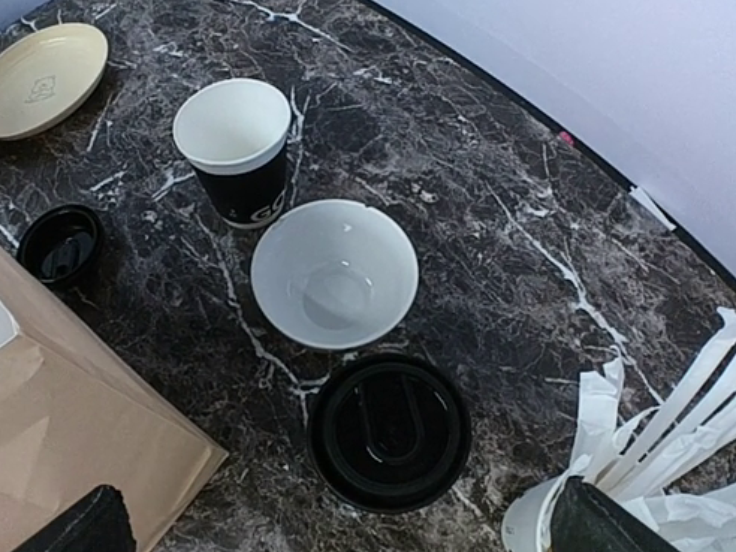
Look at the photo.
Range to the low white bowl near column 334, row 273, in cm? Maybe 40.7 cm.
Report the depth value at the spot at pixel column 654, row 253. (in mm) It's about 454 mm away.
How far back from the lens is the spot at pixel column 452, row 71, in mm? Depth: 543 mm.
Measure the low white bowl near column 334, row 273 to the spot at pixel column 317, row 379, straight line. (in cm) Estimated: 8.5 cm.
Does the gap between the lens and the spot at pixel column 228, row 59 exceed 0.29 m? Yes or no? yes
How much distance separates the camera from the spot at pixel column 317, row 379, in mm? The camera is 387 mm from the spot at pixel column 317, row 379.
